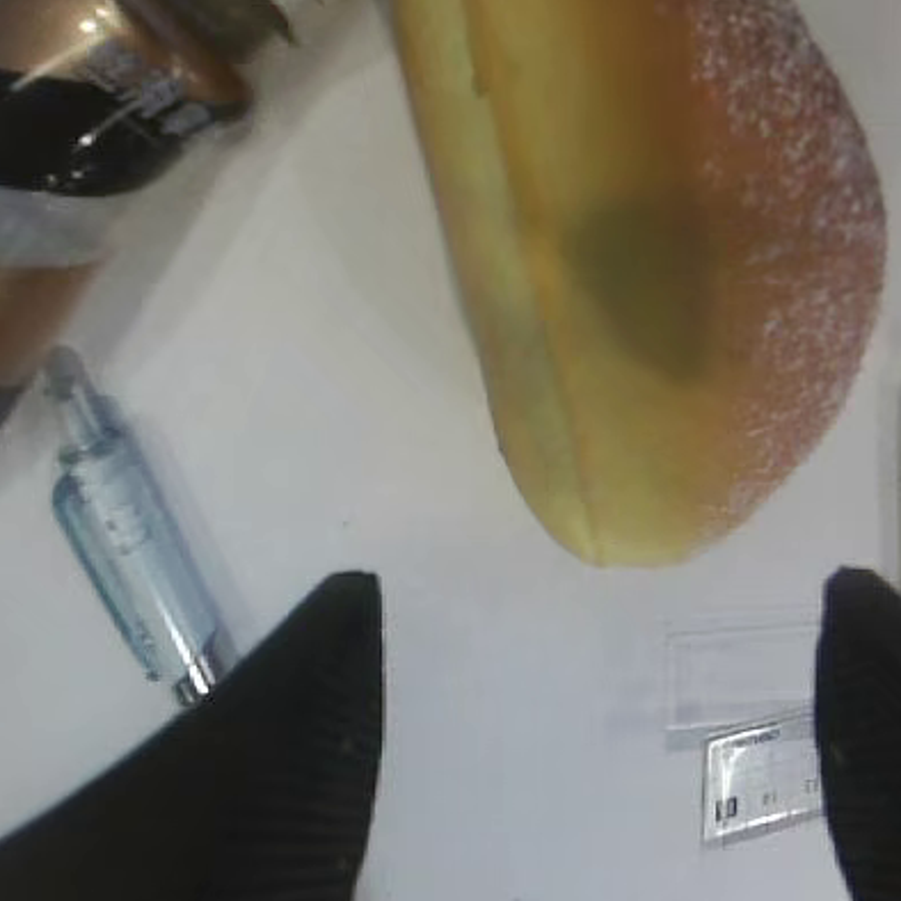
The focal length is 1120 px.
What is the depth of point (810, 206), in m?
0.146
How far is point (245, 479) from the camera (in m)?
0.202
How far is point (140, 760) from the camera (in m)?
0.082
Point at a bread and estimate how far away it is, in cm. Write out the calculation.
Position in the image: (643, 142)
Endpoints: (447, 231), (857, 126)
Apparent span = sqrt((857 - 447)^2 + (231 - 126)^2) = 423 px
Actual span ≈ 5.7 cm
Depth = focal length * actual span / apparent span = 1120 * 5.7 / 423 = 15.1 cm
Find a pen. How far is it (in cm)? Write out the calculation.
Position in the image: (115, 520)
Endpoints: (73, 550), (165, 506)
Apparent span = sqrt((165 - 73)^2 + (550 - 506)^2) = 102 px
Actual span ≈ 1.7 cm
Depth = focal length * actual span / apparent span = 1120 * 1.7 / 102 = 18.7 cm
